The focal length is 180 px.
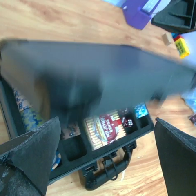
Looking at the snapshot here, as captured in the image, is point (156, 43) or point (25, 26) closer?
point (25, 26)

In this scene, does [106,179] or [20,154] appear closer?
[20,154]

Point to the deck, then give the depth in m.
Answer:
(107, 128), 0.363 m

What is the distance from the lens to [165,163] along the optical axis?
0.12 meters

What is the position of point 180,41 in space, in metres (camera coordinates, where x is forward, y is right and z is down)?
(0.919, 0.442, -0.306)

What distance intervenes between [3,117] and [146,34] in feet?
2.12

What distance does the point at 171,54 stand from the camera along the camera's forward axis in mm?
819

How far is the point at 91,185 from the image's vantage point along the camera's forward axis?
0.34m

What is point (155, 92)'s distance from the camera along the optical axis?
259 millimetres

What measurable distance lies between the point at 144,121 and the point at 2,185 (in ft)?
1.35

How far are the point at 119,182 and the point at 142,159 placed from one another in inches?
3.94

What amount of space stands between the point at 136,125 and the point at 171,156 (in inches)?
13.04

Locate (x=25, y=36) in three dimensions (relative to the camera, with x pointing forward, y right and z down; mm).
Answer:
(414, -166, -142)

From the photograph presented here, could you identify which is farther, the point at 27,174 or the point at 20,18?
the point at 20,18

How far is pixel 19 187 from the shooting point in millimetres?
79

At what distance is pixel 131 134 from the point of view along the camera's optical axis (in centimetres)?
40.7

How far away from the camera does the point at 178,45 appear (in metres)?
0.92

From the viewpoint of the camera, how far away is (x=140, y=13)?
66.2 cm
